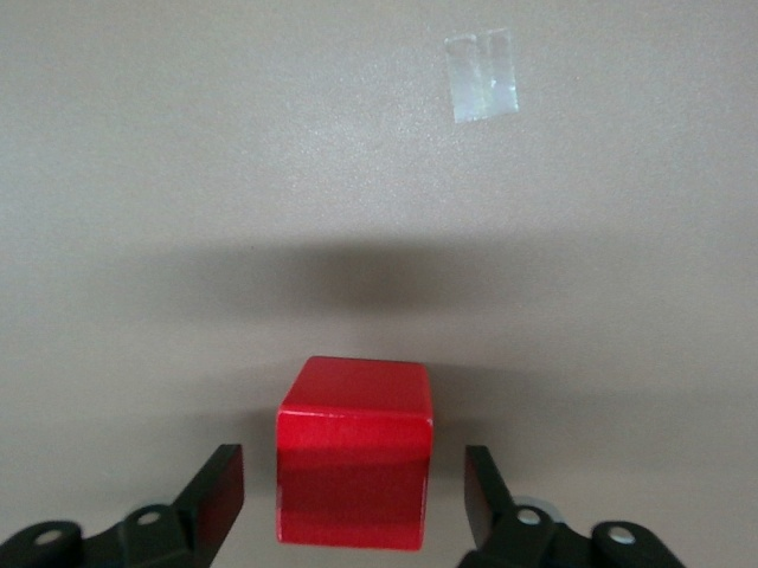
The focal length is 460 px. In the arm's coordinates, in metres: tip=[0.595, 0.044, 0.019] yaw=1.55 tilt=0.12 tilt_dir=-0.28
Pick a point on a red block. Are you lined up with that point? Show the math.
Red block: at (355, 456)
Where the gripper would land: (353, 462)
Offset right in the image ≈ 0.003 m
Offset up in the image ≈ 0.014 m
Image right, in the arm's axes = (cos(yaw), sin(yaw)) = (cos(1.55), sin(1.55)) = (0.021, 1.000)
Image up, in the arm's axes = (-sin(yaw), cos(yaw)) = (-1.000, 0.021)
Move = offset right * image right + offset up * image up = 0.003 * (0.021, 1.000) + 0.014 * (-1.000, 0.021) = (-0.014, 0.003) m
Target = tip + move = (0.595, 0.044) + (-0.014, 0.003) = (0.581, 0.047) m
Distance to move = sqrt((-0.014)^2 + 0.003^2) = 0.014 m
Lined up (within 0.02 m)? 0.014 < 0.02, so yes
